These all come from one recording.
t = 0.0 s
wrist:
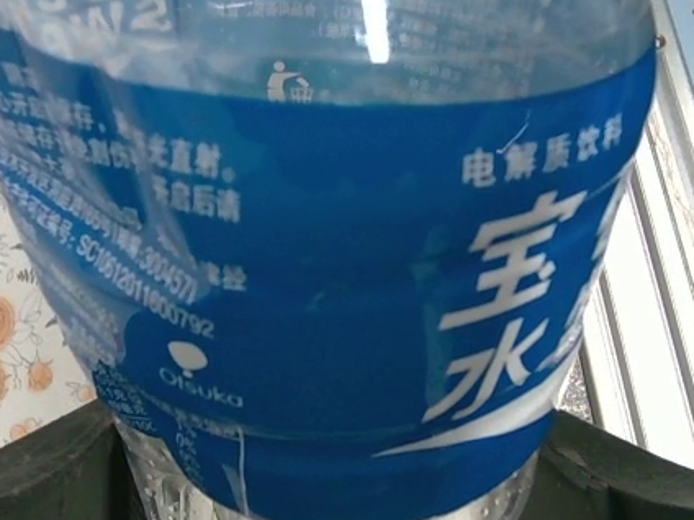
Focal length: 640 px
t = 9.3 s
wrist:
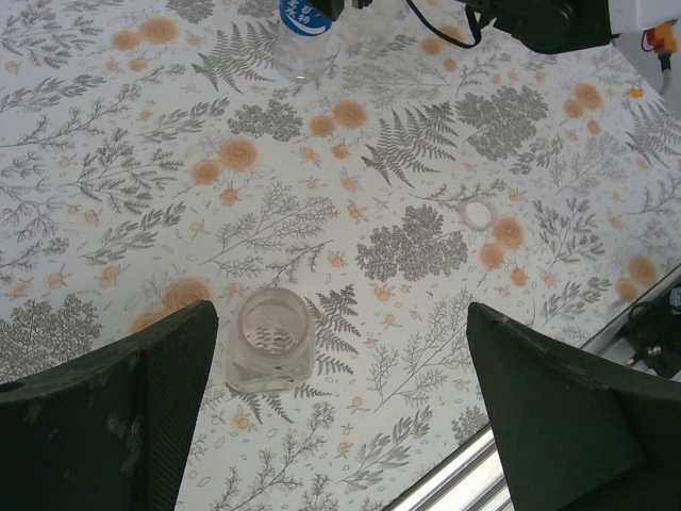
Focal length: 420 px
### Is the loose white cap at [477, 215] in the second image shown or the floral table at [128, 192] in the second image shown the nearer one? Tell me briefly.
Should be the floral table.

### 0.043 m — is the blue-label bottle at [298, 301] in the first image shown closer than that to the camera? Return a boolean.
false

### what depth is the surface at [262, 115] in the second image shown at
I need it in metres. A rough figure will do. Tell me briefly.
Close to 0.49 m.

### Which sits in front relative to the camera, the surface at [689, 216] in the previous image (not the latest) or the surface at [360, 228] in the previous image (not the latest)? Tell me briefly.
The surface at [360, 228] in the previous image (not the latest) is the nearer one.

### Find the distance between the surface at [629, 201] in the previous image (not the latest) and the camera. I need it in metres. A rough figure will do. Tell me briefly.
0.37 m.

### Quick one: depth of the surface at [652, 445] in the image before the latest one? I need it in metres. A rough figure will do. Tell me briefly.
It's about 0.33 m away.

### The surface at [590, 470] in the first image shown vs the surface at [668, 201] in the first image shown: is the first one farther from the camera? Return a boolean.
false

